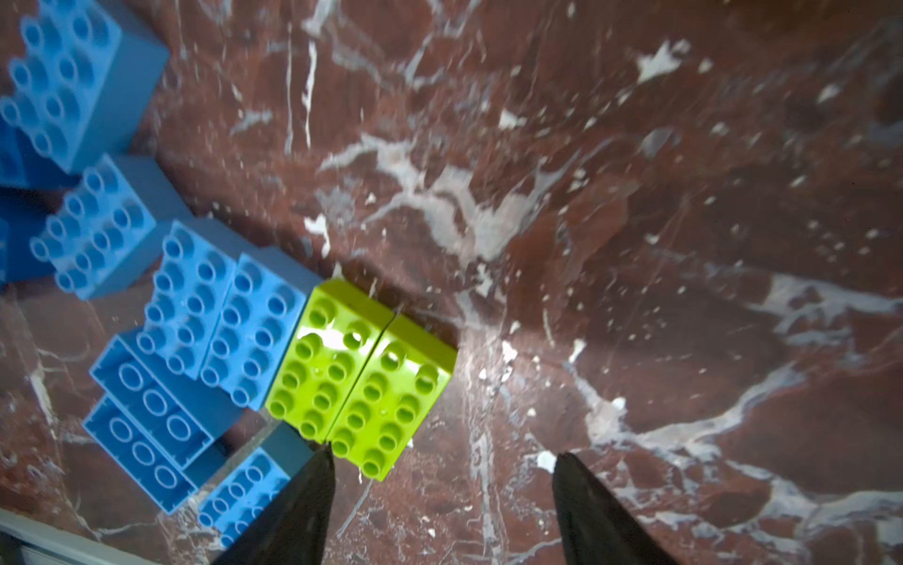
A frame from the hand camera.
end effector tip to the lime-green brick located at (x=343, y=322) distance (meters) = 0.064
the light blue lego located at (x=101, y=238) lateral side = left
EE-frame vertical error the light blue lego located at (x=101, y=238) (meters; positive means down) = -0.042
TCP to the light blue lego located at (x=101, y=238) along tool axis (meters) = 0.071
